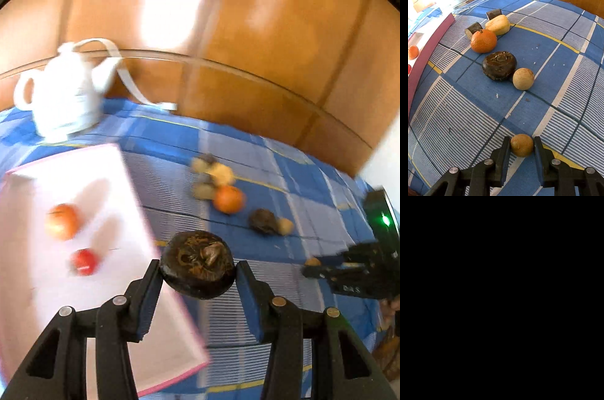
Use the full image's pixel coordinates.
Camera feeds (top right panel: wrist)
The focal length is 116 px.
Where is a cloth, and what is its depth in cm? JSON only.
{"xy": [590, 100], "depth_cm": 13.5}
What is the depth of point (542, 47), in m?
0.162
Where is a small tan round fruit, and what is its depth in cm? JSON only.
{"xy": [522, 143], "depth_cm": 10.9}
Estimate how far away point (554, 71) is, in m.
0.149
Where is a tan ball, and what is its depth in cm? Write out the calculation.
Pixel: (523, 79)
Edges: (512, 79), (534, 79)
Span in pixels = 534 - 512 = 22 px
True span ~ 2.5 cm
Distance from the camera = focal length * true span / span in pixels = 116 * 2.5 / 22 = 13.2 cm
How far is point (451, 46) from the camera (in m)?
0.173
